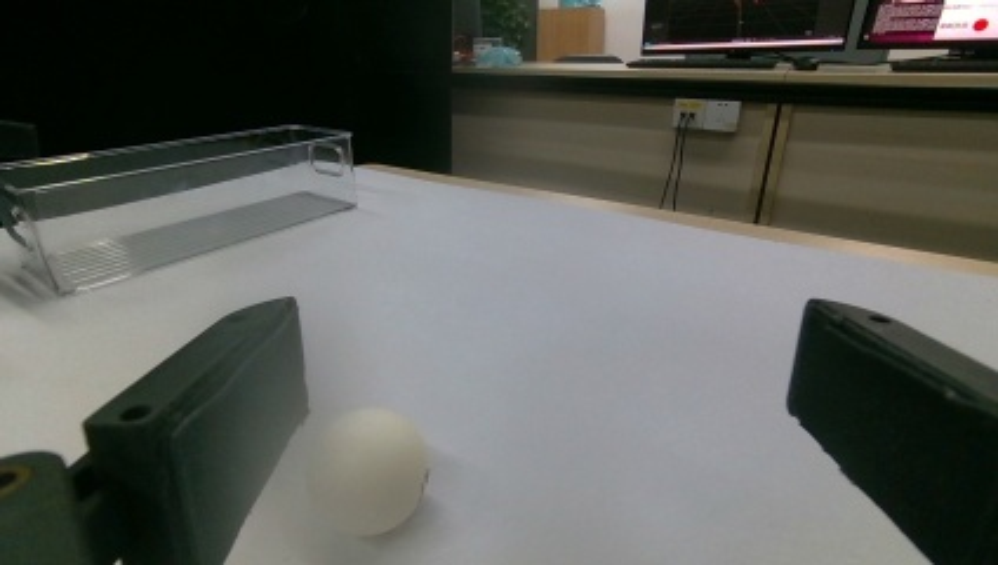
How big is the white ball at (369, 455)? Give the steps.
True size ≈ 3.9 cm
Endpoints: (369, 410), (369, 535)
Size in the image = 535 - 410 = 125 px
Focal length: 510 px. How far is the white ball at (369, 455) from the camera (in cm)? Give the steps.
Depth = focal length × true size / size in the image = 510 × 3.9 / 125 = 15.9 cm
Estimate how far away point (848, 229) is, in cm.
133.7
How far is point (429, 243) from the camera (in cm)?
42.3
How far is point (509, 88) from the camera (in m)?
1.735
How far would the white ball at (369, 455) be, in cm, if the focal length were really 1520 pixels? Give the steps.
Depth = focal length × true size / size in the image = 1520 × 3.9 / 125 = 47.4 cm
